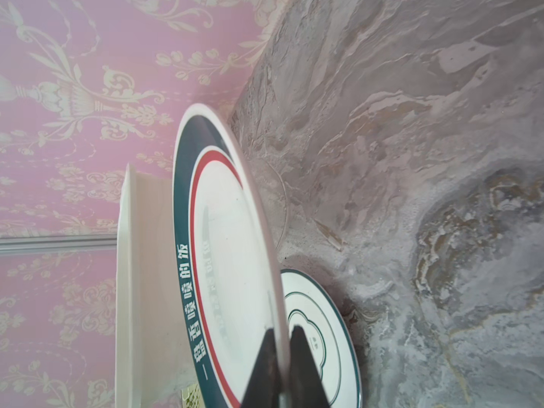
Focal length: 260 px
distance from camera to the spot at x=232, y=93: 52.1 cm
distance from camera to the spot at x=383, y=272: 23.3 cm
distance from camera to the spot at x=161, y=31: 39.3 cm
distance from camera to the spot at x=364, y=253: 25.0 cm
distance from camera to the spot at x=267, y=4: 38.9 cm
